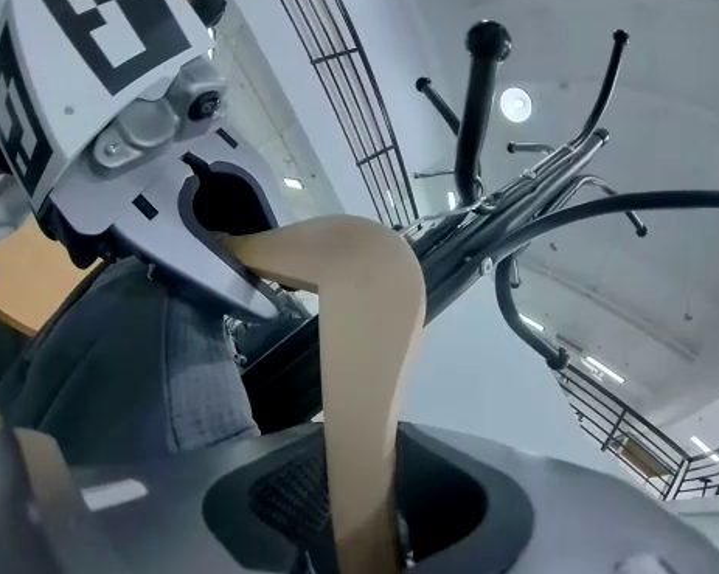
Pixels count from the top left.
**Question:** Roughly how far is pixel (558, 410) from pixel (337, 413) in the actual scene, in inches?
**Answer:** Around 97.6 in

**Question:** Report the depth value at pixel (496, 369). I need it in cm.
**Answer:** Around 188.3 cm

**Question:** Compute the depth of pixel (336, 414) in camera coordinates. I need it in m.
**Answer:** Around 0.093 m

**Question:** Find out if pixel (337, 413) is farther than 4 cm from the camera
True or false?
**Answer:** True

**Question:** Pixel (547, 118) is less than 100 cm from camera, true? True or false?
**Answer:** False

